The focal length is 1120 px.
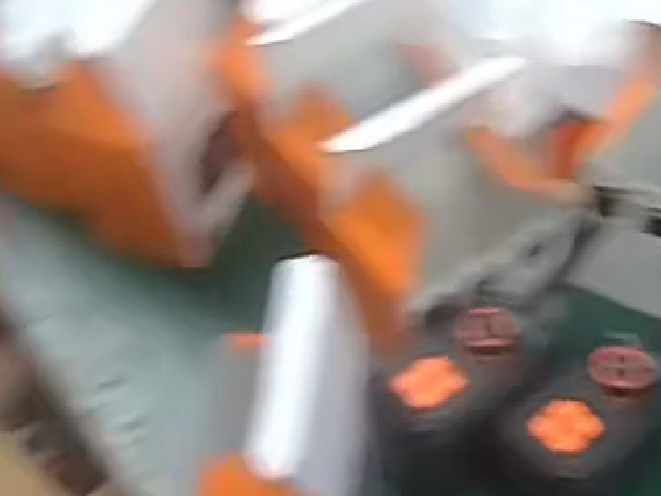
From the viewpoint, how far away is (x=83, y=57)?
21.39 inches

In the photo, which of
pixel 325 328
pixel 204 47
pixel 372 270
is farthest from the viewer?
pixel 204 47

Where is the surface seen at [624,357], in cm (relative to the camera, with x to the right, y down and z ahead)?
(13.3, 5.0, 49.5)

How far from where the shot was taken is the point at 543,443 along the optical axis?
48.1cm

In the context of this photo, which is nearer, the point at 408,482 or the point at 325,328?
the point at 325,328

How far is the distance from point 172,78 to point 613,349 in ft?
0.841

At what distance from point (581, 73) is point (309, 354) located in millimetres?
257

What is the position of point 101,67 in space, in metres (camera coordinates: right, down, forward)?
(-0.104, -0.083, 0.548)

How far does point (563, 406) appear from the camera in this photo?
19.46 inches

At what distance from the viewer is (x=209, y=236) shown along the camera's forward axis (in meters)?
0.654

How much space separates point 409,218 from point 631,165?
0.120m

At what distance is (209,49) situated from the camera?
0.595 metres

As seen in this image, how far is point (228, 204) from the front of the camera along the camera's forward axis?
0.683 m

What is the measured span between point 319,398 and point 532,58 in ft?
0.841

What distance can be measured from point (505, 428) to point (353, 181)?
137 millimetres

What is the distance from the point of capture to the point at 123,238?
2.170 feet

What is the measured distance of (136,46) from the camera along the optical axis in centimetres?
55.3

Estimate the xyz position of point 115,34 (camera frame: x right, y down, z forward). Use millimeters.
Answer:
(-97, -98, 544)

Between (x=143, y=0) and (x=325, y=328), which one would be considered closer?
(x=325, y=328)

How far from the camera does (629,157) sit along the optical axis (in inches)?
22.08

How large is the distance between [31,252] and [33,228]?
0.016 meters

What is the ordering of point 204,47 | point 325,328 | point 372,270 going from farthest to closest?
point 204,47
point 372,270
point 325,328
